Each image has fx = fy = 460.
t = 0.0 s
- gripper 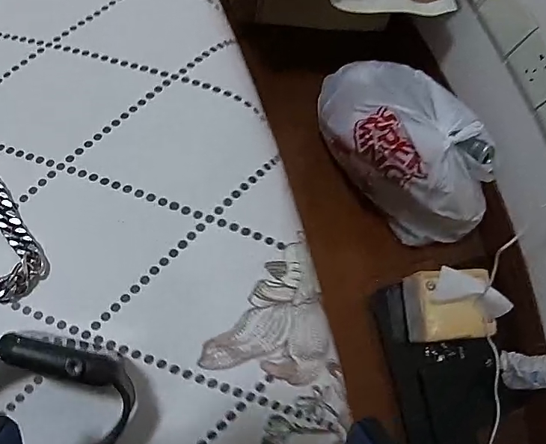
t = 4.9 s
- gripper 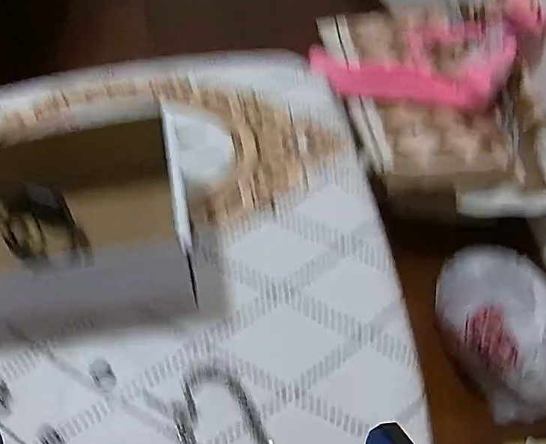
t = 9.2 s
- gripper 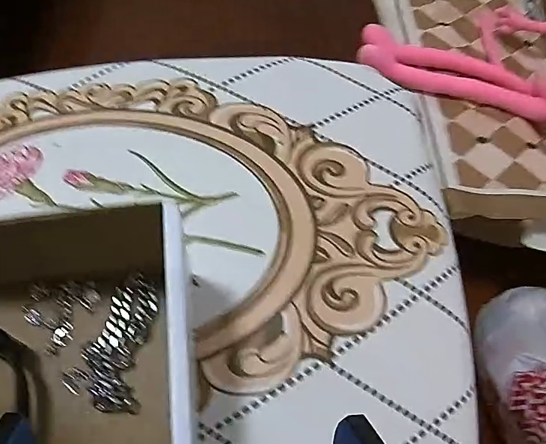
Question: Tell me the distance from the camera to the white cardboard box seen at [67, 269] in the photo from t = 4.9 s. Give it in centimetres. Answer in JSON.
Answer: {"estimate_cm": 23.0}

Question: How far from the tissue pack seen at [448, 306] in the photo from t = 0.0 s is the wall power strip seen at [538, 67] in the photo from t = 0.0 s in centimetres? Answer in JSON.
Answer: {"estimate_cm": 36.4}

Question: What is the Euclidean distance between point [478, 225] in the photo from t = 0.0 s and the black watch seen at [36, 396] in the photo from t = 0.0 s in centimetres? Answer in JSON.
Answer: {"estimate_cm": 73.2}

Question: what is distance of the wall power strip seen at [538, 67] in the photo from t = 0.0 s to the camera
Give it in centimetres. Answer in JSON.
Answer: {"estimate_cm": 55.1}

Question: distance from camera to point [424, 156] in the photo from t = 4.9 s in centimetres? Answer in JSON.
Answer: {"estimate_cm": 71.7}

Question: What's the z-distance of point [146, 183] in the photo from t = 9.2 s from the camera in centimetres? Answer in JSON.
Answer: {"estimate_cm": 24.8}

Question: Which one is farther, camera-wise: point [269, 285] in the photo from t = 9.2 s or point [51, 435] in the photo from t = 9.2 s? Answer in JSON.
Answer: {"estimate": "point [269, 285] in the photo from t = 9.2 s"}

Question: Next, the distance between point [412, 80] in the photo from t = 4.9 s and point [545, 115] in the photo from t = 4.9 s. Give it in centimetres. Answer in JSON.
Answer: {"estimate_cm": 25.7}

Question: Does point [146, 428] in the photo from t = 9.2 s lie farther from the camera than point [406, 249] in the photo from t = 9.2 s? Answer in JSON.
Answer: {"estimate": false}

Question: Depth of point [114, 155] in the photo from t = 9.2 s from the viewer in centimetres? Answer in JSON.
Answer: {"estimate_cm": 25.6}

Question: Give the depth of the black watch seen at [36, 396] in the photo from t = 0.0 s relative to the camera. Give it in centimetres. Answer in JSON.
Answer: {"estimate_cm": 13.7}

